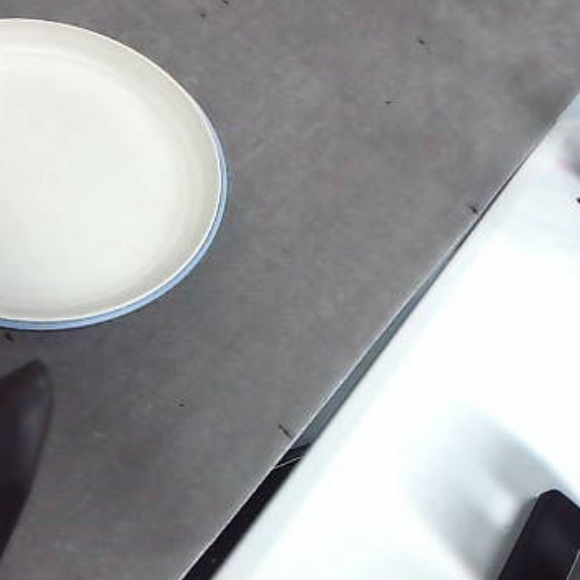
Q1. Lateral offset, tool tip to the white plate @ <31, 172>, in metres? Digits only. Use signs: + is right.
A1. -0.18

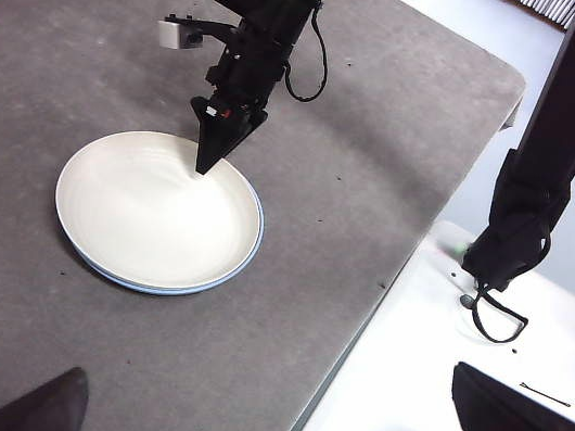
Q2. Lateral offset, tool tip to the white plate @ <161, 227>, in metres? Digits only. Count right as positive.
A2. -0.12

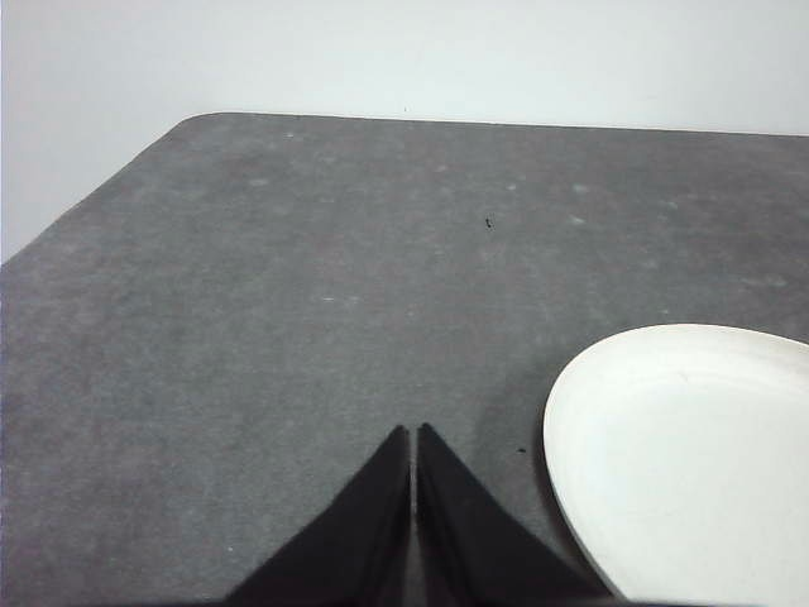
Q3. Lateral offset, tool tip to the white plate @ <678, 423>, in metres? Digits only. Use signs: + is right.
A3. 0.13

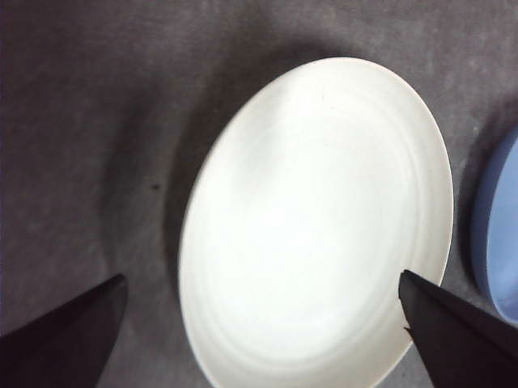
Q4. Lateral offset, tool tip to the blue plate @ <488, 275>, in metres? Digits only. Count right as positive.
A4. 0.18

